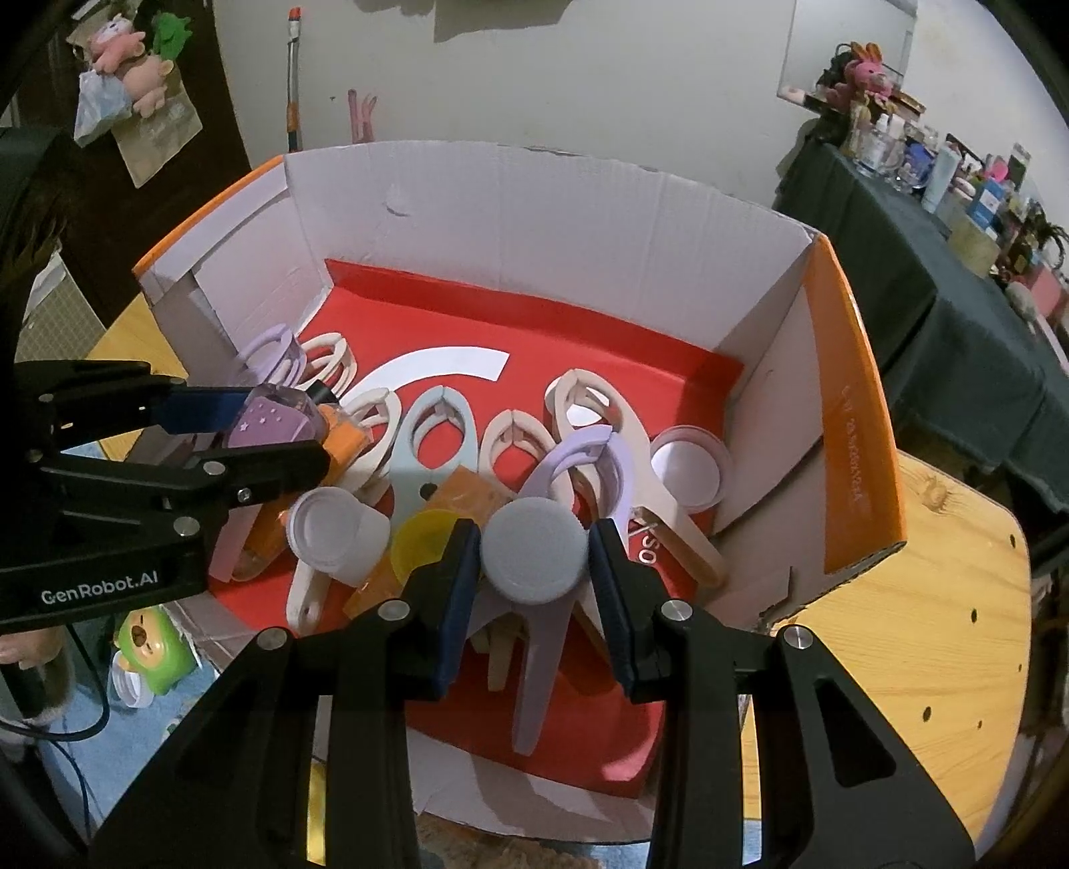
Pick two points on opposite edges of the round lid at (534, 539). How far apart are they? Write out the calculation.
True size ≈ 3.1 cm
Opposite edges: (534, 497), (534, 604)
Size in pixels = 604 - 497 = 107 px
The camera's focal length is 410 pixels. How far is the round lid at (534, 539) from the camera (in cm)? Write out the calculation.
Depth = focal length * true size / size in pixels = 410 * 3.1 / 107 = 11.9 cm
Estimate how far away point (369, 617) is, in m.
0.073
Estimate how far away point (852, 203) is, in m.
0.436
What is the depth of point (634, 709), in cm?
12.0
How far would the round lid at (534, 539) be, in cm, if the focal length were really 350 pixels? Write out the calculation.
Depth = focal length * true size / size in pixels = 350 * 3.1 / 107 = 10.1 cm
